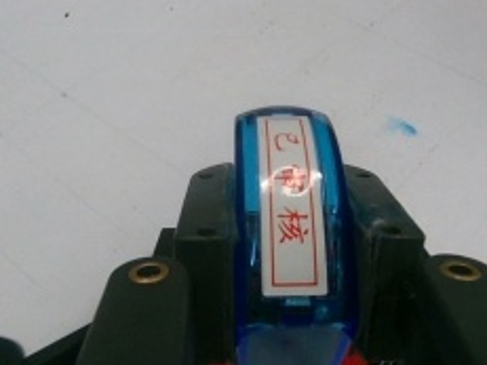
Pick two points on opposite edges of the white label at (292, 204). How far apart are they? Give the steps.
Real size ≈ 1.2 cm
Endpoints: (260, 206), (321, 204)
Size in the image = √((321 − 260)² + (206 − 204)²) = 61 px
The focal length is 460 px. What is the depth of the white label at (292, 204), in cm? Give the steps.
Distance from the camera = focal length × real size ÷ size in the image = 460 × 1.2 ÷ 61 = 9.0 cm
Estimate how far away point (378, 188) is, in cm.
9.8
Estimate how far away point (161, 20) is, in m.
0.21
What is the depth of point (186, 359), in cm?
6.1
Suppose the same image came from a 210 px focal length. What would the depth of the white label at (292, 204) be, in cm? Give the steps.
Distance from the camera = focal length × real size ÷ size in the image = 210 × 1.2 ÷ 61 = 4.1 cm
